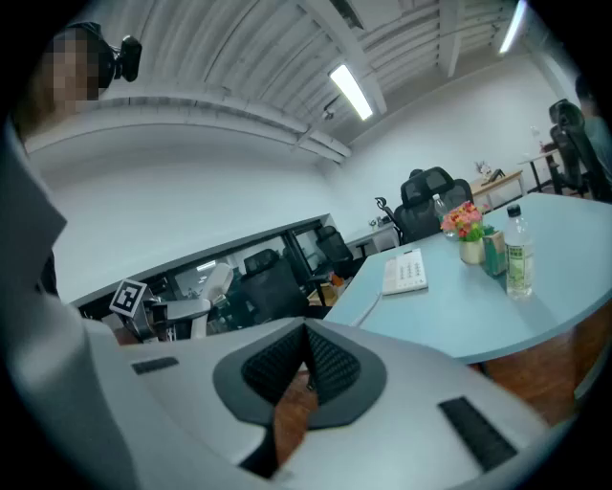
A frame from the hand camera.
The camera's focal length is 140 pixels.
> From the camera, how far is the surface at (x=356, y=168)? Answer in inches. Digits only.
113.8
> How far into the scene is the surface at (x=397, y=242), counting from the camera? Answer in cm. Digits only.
189.7
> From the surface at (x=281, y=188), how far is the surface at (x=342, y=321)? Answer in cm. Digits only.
208.4
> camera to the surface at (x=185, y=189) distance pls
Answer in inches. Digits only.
46.4
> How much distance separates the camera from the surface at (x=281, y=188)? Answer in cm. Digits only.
212.6
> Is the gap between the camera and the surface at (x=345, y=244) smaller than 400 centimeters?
yes
